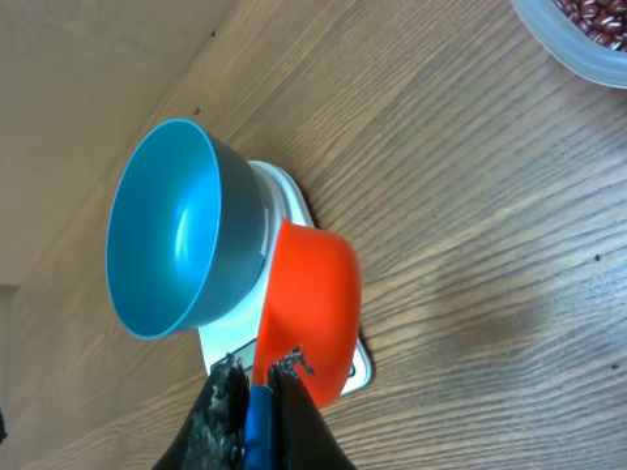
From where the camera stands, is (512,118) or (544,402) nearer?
(544,402)

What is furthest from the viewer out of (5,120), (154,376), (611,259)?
(5,120)

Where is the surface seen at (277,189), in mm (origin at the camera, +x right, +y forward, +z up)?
(-29, 333, 35)

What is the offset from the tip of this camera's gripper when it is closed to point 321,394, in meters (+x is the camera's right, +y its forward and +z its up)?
(0.013, 0.032, -0.013)

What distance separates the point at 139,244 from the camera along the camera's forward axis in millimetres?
374

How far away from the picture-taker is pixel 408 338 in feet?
0.921

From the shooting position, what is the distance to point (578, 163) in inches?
9.30

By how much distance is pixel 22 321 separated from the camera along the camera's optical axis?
81.5cm

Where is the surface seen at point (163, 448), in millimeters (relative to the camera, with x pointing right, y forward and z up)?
(-157, 430, -224)

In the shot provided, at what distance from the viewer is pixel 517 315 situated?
0.243 meters

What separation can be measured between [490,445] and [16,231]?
78.5 centimetres

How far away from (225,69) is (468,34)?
275 mm

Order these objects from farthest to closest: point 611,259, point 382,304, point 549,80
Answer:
point 382,304 → point 549,80 → point 611,259

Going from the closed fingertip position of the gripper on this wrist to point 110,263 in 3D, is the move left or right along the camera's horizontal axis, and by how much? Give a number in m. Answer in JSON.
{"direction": "left", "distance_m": 0.168}

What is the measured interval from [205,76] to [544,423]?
0.460m

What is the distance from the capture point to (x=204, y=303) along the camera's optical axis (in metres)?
0.271

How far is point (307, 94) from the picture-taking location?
1.231ft

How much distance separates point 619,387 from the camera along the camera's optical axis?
0.212 metres

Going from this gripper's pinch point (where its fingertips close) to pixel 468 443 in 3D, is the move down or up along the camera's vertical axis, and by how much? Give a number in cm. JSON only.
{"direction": "down", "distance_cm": 8.3}

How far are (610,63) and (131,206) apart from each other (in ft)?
1.118

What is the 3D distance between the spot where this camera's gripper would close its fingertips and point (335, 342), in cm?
3.6

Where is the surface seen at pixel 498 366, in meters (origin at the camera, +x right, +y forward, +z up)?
(0.101, 0.245, -0.072)

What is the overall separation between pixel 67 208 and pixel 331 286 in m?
0.706

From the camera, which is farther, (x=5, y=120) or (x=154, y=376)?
(x=5, y=120)

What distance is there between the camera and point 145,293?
35.5cm

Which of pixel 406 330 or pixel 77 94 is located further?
pixel 77 94

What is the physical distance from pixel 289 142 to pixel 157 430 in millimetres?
335
